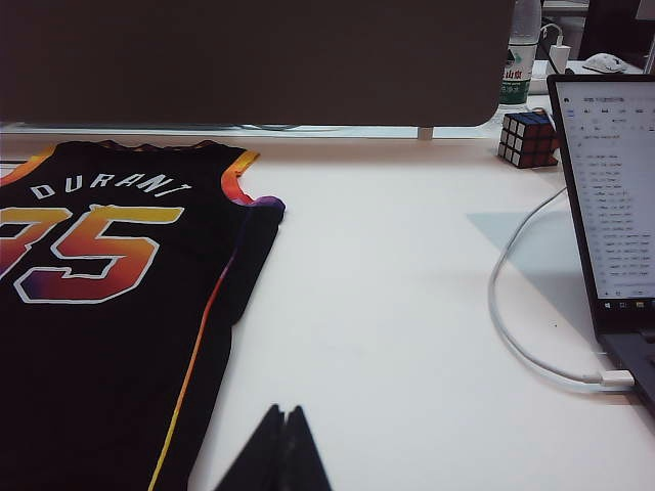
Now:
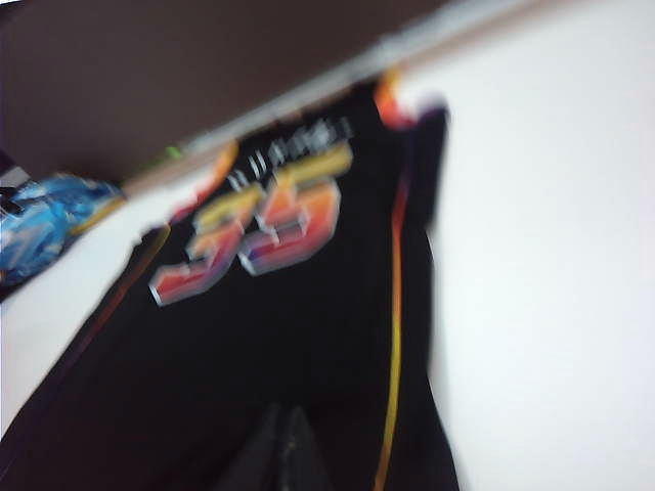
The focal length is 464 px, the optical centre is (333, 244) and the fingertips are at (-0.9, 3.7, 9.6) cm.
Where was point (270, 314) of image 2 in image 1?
[34, 353]
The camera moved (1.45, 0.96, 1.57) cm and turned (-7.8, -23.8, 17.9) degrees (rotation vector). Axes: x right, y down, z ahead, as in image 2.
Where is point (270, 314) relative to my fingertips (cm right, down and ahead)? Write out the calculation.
Match in image 1: (34, 353)
Lens distortion: small
Without the rotation = (34, 353) rotated by (7.8, 23.8, -17.9) degrees = (291, 323)
Parallax in x = 291 - 270 = 21 px
Pixels from centre = 291 - 333 = -42 px
Depth = (focal length * move right - pixels from centre * move ahead) / parallax = (464 * 1.45 - (-42) * 1.57) / 21 = (672.8 - (-65.94)) / 21 = 738.74 / 21 = 35.2 cm
Right of the camera = (x - centre x) * depth / focal length = (270 - 333) * 35.2 / 464 = -4.8 cm
Down from the camera = (y - centre y) * depth / focal length = (314 - 244) * 35.2 / 464 = 5.3 cm
Offset = (right, down, depth) - fingertips = (-4.8, 5.3, 35.2) - (-0.9, 3.7, 9.6) = (-3.9, 1.6, 25.6) cm
Is that point where the fingertips would close? no
